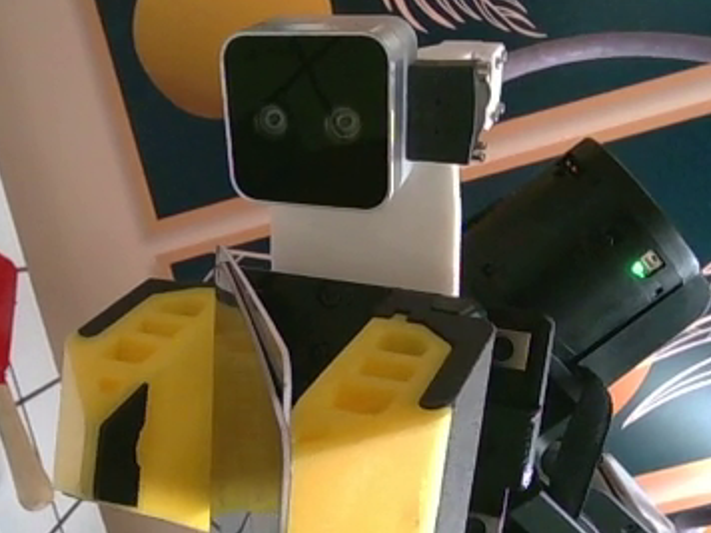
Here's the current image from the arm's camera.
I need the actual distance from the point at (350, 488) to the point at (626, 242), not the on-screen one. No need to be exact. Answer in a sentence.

A string stretched from the point at (350, 488) to the point at (626, 242) would measure 15 cm.

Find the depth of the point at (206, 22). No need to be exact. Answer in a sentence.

Judging by eye, the point at (206, 22) is 72 cm from the camera.

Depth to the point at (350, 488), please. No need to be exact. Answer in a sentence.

The distance from the camera to the point at (350, 488) is 13 cm.

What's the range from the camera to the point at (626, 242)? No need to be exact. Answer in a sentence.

The scene depth at the point at (626, 242) is 25 cm.

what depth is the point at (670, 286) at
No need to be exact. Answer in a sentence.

The distance between the lens and the point at (670, 286) is 26 cm.

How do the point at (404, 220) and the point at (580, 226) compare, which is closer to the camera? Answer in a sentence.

Between the point at (404, 220) and the point at (580, 226), the lens is nearest to the point at (404, 220).

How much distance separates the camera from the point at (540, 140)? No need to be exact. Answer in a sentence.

The z-distance from the camera to the point at (540, 140) is 74 cm.

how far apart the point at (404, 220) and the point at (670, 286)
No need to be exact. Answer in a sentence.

The direct distance between the point at (404, 220) and the point at (670, 286) works out to 11 cm.

